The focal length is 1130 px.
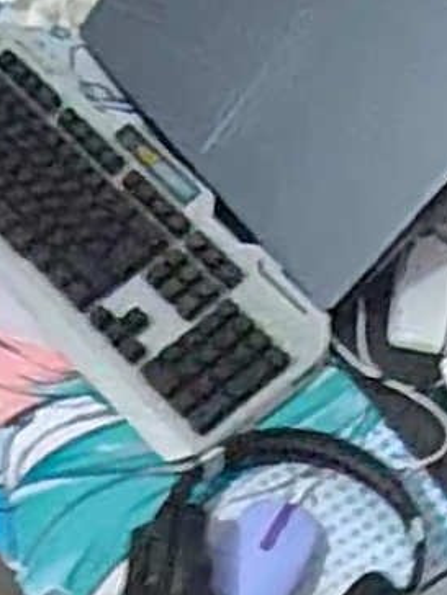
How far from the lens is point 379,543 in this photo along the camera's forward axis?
32.26 inches

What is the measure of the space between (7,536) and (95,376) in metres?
0.143

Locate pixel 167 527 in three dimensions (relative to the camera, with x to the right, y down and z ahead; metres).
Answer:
(-0.040, 0.164, 0.797)

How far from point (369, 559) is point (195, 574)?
5.07 inches

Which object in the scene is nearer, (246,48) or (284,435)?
(284,435)

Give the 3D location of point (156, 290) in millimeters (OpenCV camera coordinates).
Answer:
(-53, -5, 914)

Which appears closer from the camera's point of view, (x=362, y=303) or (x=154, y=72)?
(x=362, y=303)

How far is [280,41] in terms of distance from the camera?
95.7 cm

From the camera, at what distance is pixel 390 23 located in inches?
35.63

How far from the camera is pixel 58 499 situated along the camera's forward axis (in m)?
0.847

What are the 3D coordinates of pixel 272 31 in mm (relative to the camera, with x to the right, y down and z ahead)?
(41, -213, 959)

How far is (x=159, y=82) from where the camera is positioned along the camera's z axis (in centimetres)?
101.8

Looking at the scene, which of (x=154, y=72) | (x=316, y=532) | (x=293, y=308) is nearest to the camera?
(x=316, y=532)

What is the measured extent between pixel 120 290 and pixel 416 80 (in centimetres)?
28.0

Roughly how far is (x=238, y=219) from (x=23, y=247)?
0.178 m

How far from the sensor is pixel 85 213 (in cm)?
94.3

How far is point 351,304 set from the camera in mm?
915

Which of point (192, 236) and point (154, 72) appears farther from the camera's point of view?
point (154, 72)

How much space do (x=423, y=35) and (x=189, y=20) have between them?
219 millimetres

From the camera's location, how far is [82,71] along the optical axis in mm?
1053

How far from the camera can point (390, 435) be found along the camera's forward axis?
0.869 metres

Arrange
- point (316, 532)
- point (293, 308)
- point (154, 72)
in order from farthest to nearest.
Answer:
point (154, 72)
point (293, 308)
point (316, 532)

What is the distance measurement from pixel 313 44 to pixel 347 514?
0.377m
